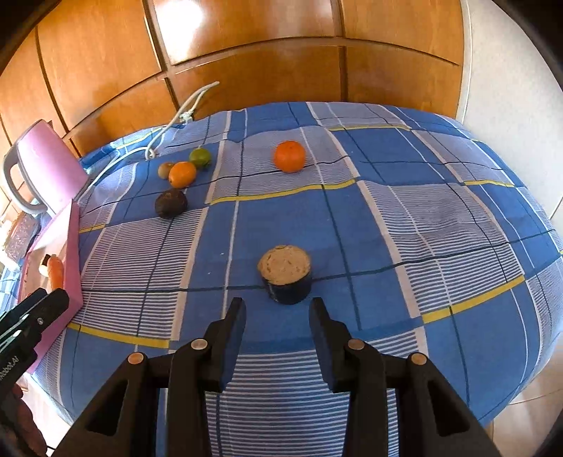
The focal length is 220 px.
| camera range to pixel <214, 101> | 39.8 cm |
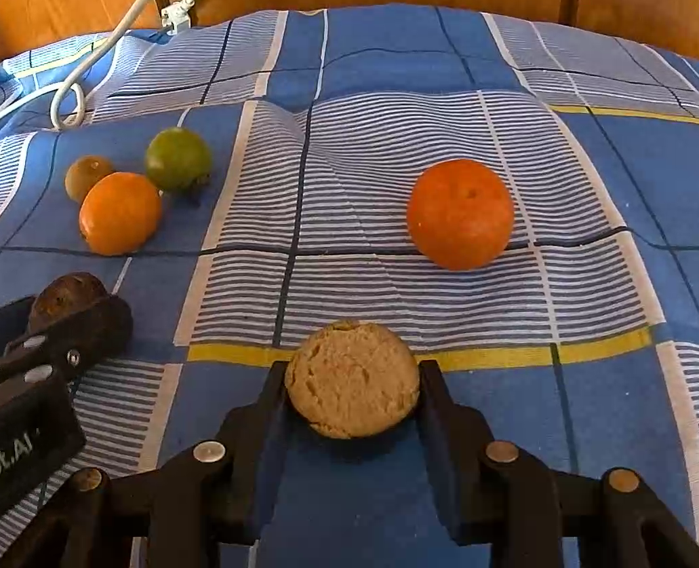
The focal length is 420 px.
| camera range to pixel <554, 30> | 27.2 cm |
